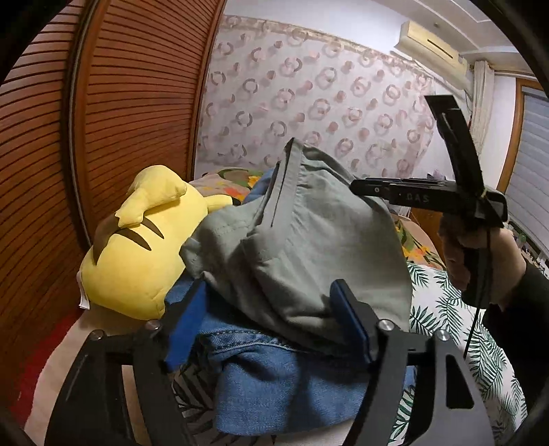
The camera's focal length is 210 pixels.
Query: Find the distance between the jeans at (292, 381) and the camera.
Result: 8.5 cm from the camera.
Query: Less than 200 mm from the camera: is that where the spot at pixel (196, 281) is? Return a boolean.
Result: true
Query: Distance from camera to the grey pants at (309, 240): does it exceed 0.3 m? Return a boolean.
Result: false
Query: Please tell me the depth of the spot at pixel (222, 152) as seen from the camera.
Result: About 190.9 cm from the camera.
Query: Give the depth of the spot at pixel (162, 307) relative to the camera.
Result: Maybe 31.3 cm.
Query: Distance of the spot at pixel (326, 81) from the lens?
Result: Around 146.4 cm.
